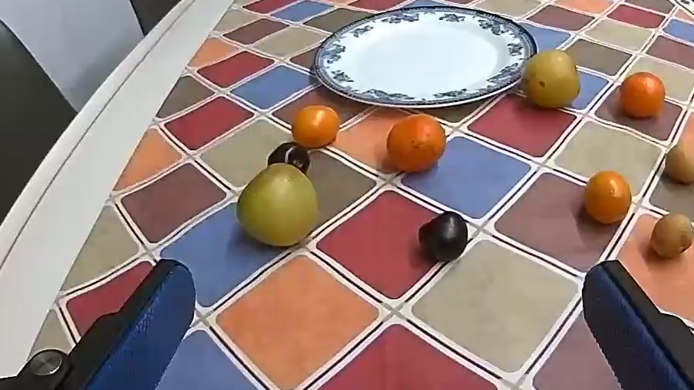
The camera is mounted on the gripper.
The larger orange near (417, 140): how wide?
About 0.038 m across.
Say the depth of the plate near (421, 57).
Somewhere near 0.466 m.
